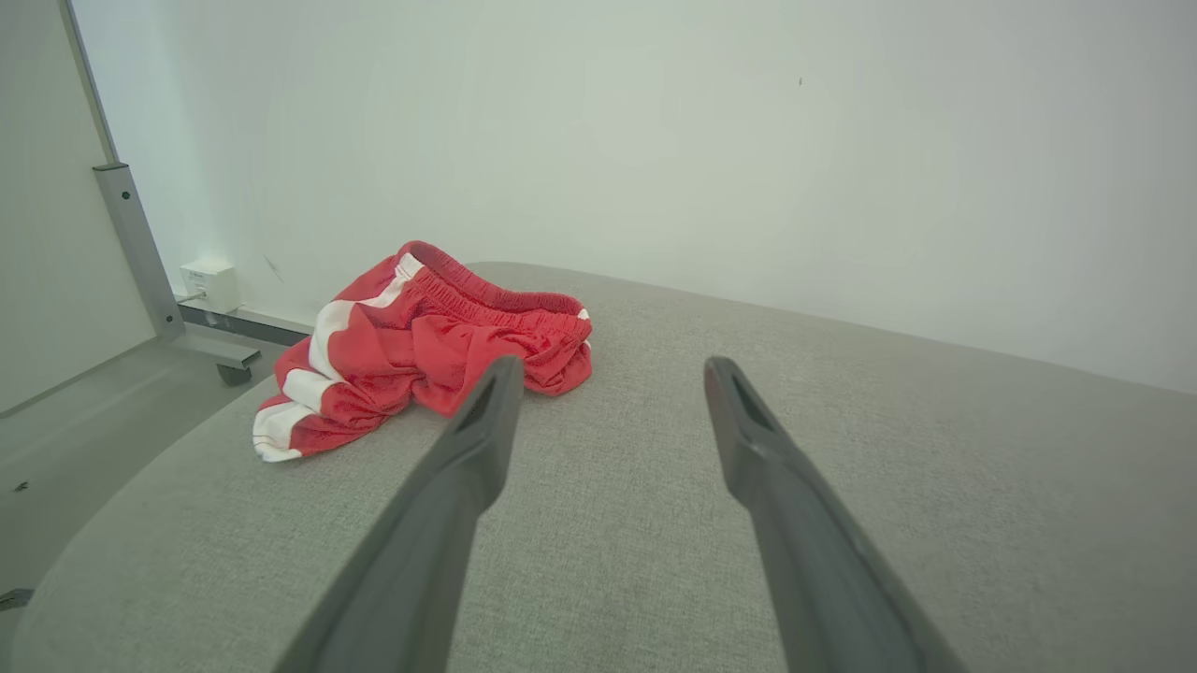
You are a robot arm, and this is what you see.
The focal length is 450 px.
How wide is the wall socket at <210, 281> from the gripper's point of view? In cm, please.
Approximately 9.2 cm.
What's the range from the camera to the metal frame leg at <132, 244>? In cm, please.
Approximately 66.5 cm.
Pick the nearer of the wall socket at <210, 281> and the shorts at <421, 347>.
The shorts.
